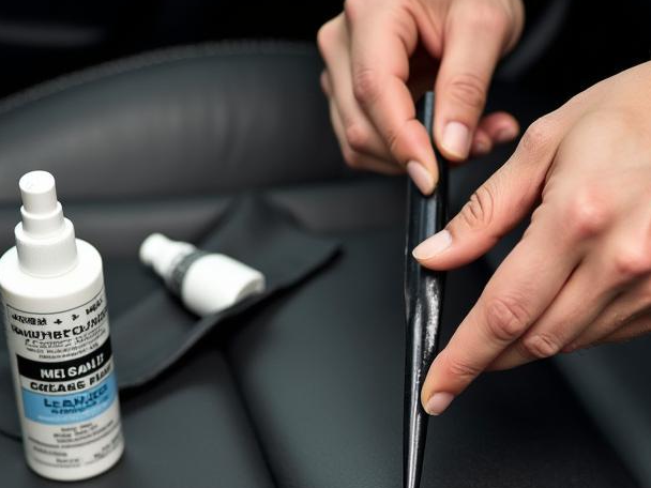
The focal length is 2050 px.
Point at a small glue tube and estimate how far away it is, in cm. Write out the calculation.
Location: (200, 275)
Opposite edges: (140, 252), (256, 294)
Size in the image = √((256 − 140)² + (294 − 252)²) = 123 px
Real size ≈ 6.7 cm
Depth = focal length × real size / size in the image = 2050 × 6.7 / 123 = 111.7 cm
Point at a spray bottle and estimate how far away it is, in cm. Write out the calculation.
Location: (59, 341)
Opposite edges: (35, 170), (77, 479)
Size in the image = √((77 − 35)² + (479 − 170)²) = 312 px
Real size ≈ 14.9 cm
Depth = focal length × real size / size in the image = 2050 × 14.9 / 312 = 97.9 cm
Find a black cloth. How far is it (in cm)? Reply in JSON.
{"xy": [164, 315], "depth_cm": 112.0}
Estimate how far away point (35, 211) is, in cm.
94.6
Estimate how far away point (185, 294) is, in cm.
111.8
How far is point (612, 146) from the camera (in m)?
0.903
